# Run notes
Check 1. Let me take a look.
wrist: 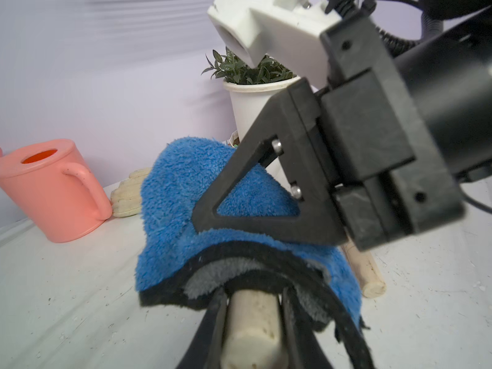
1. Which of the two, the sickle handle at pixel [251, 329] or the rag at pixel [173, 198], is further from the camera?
rag
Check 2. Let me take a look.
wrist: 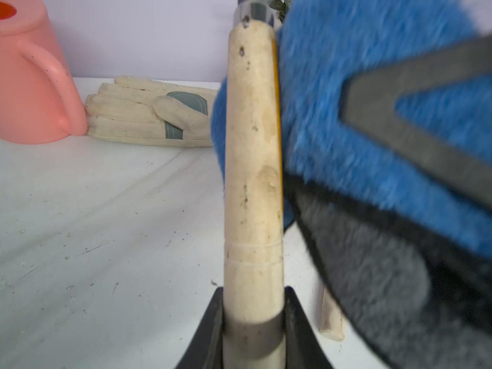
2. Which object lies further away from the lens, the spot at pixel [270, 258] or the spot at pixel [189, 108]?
spot at pixel [189, 108]
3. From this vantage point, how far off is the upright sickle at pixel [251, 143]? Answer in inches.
3.0
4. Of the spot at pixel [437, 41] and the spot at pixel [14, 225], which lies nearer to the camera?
spot at pixel [437, 41]
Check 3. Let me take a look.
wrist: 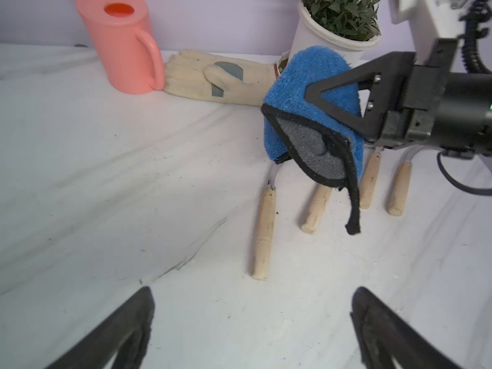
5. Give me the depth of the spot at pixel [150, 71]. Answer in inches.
14.8
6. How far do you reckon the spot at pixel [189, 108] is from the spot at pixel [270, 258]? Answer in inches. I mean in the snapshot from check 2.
12.0
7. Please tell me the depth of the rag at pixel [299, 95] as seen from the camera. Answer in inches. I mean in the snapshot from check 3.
8.1
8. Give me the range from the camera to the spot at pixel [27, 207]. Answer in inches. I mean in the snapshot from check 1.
11.6
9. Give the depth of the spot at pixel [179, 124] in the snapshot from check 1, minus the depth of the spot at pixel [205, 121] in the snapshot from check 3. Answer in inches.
3.9
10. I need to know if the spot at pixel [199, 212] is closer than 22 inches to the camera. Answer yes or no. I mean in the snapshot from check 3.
Yes
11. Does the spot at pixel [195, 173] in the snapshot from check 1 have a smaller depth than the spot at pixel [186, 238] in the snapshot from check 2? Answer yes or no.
Yes
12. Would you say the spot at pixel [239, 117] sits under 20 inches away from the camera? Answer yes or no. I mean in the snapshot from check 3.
Yes
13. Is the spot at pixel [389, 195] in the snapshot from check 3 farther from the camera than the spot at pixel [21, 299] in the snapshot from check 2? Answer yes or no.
Yes
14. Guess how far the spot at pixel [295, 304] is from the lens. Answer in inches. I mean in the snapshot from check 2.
3.0
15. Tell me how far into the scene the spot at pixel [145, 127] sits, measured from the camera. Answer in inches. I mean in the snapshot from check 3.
14.8
